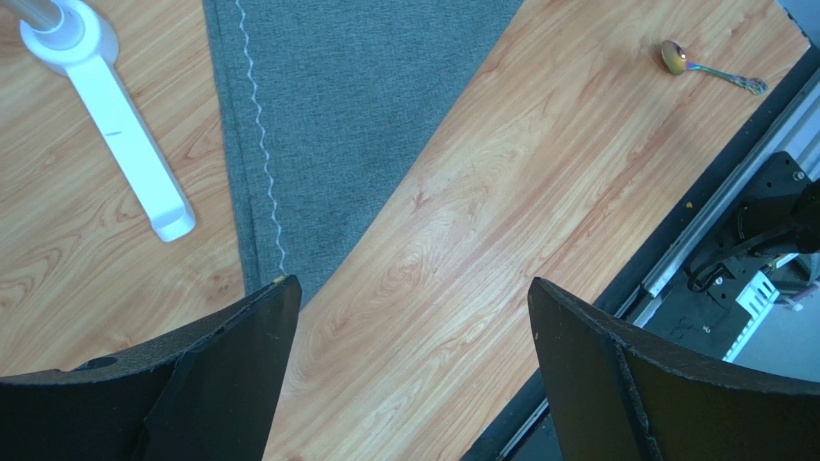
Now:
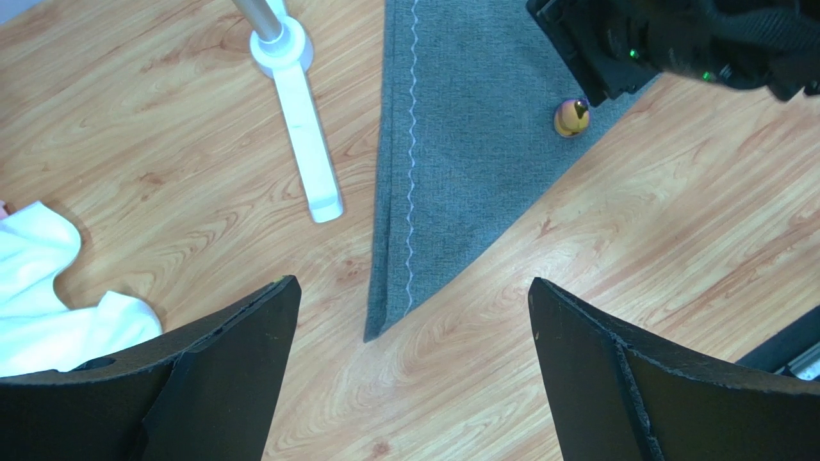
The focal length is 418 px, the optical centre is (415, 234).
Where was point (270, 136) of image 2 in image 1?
[82, 149]
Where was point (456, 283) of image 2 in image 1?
[339, 275]
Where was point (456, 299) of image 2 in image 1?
[342, 292]
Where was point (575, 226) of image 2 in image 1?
[447, 195]
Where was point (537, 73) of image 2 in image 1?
[383, 42]
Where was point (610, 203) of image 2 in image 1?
[476, 166]
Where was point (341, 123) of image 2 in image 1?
[172, 122]
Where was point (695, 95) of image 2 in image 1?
[536, 50]
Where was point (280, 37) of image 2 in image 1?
[62, 24]
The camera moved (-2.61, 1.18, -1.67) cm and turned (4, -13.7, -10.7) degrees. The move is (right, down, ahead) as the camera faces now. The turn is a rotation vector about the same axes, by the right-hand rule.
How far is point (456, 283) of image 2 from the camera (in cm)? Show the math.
Same point in image 1: (339, 275)
Lens distortion: small
With the camera's turn undone = (339, 275) rotated by (-4, 13.7, 10.7) degrees = (430, 298)
Parallax in x = 430 − 456 = -26 px
Pixels from centre = 430 − 415 = 15 px
Depth = (focal length × move right − pixels from centre × move ahead) ÷ parallax = (418 × (-2.61) − 15 × (-1.67)) ÷ (-26) = (-1090.98 − (-25.05)) ÷ (-26) = -1065.93 ÷ (-26) = 41.0 cm
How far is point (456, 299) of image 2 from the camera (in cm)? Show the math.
Same point in image 1: (342, 292)
Lens distortion: small
With the camera's turn undone = (342, 292) rotated by (-4, 13.7, 10.7) degrees = (430, 316)
Parallax in x = 430 − 456 = -26 px
Pixels from centre = 430 − 415 = 15 px
Depth = (focal length × move right − pixels from centre × move ahead) ÷ parallax = (418 × (-2.61) − 15 × (-1.67)) ÷ (-26) = (-1090.98 − (-25.05)) ÷ (-26) = -1065.93 ÷ (-26) = 41.0 cm
